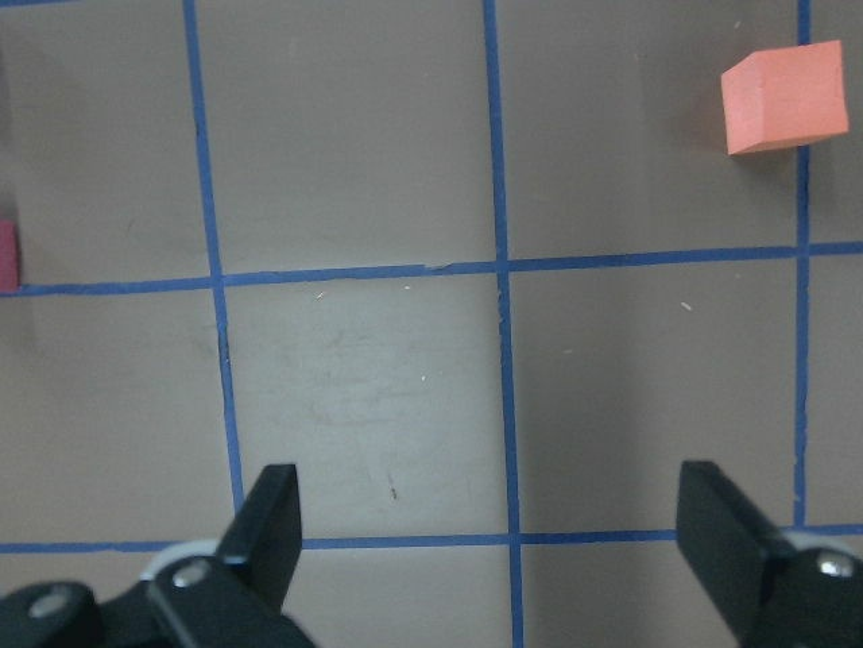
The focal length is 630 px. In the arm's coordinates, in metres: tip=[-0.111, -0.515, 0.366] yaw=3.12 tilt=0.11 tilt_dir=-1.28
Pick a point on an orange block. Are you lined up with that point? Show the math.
Orange block: pixel (784, 95)
Spot straight below the gripper: (482, 324)
Gap right in the picture ≈ 0.210 m
Gap up in the picture ≈ 0.166 m
Picture right, in the arm's axes = (cos(yaw), sin(yaw)) = (cos(3.12), sin(3.12)) = (-1.000, 0.022)
Picture up, in the arm's axes = (-sin(yaw), cos(yaw)) = (-0.022, -1.000)
Move = gap right × picture right + gap up × picture up = 0.210 × (-1.000, 0.022) + 0.166 × (-0.022, -1.000) = (-0.214, -0.161) m
Target = tip + move = (-0.111, -0.515) + (-0.214, -0.161) = (-0.325, -0.676) m
Distance to move = √((-0.214)² + (-0.161)²) = 0.268 m
Lined up (within 0.02 m)? 0.268 ≥ 0.02, so no
